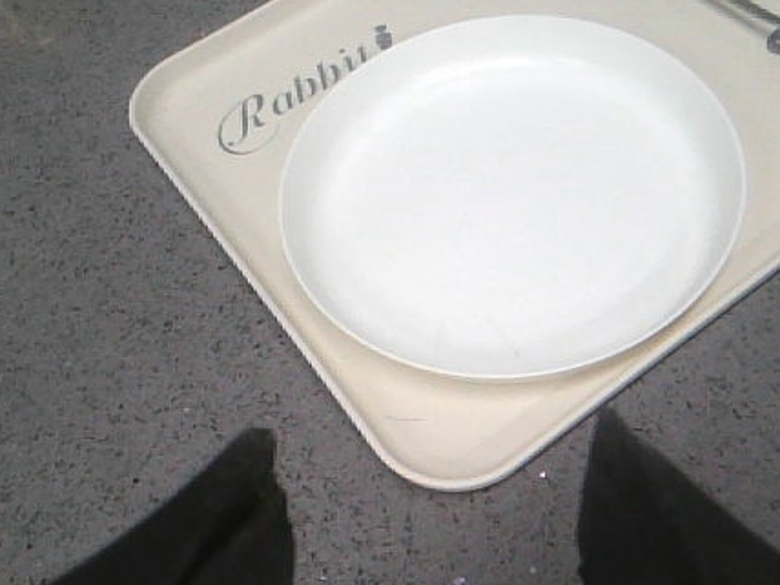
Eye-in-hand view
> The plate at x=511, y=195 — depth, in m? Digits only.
0.367
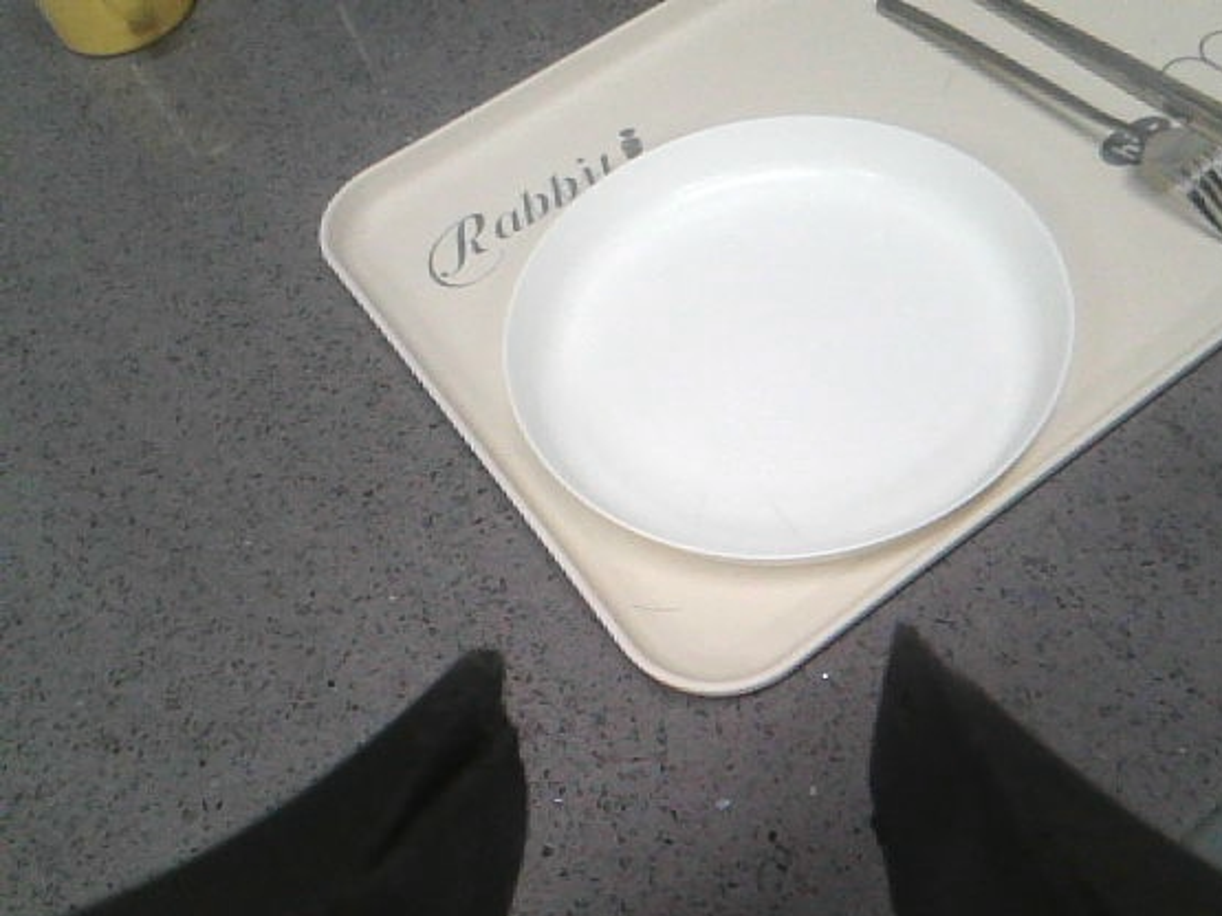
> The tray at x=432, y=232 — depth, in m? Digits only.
0.416
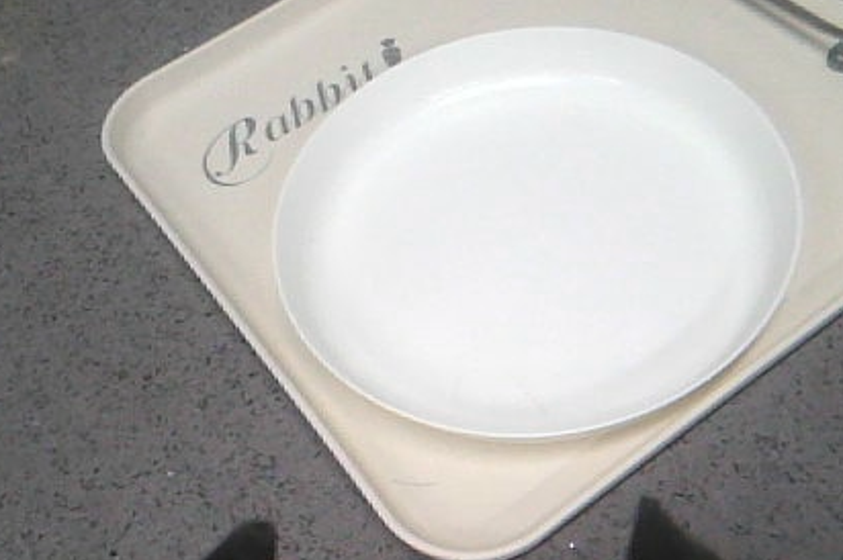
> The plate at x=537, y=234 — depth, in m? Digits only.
0.363
